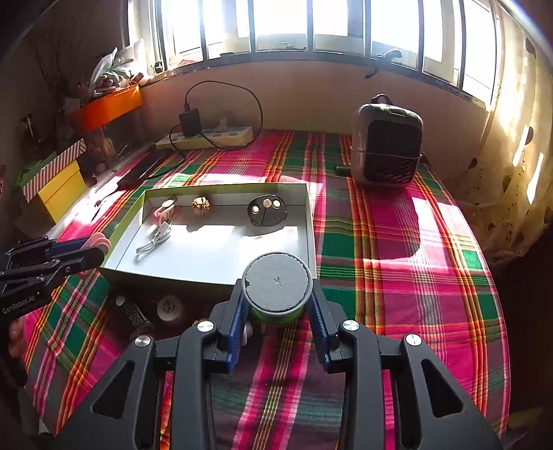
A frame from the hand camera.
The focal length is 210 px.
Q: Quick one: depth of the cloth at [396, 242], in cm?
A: approx. 23.4 centimeters
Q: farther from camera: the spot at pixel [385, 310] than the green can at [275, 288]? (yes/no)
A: yes
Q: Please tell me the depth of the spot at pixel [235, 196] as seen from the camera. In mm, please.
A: approx. 280 millimeters
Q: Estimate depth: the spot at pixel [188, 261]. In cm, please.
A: approx. 22.6 centimeters
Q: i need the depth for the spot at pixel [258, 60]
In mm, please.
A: approx. 398 millimeters
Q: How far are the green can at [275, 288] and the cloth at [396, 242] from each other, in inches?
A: approx. 8.0 inches
